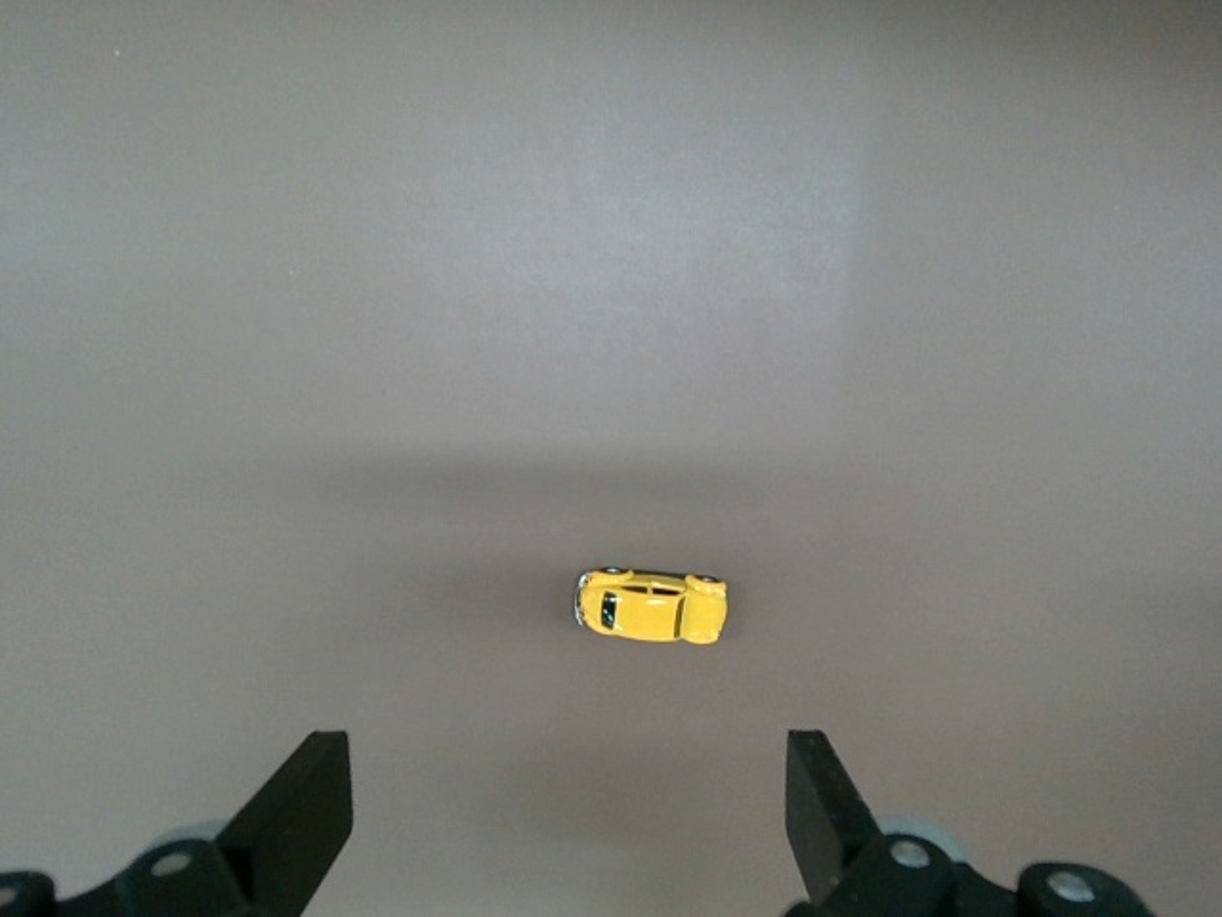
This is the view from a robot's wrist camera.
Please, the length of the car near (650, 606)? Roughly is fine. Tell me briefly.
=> I'd guess 11 cm.
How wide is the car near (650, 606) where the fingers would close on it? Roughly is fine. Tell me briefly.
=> About 5 cm.
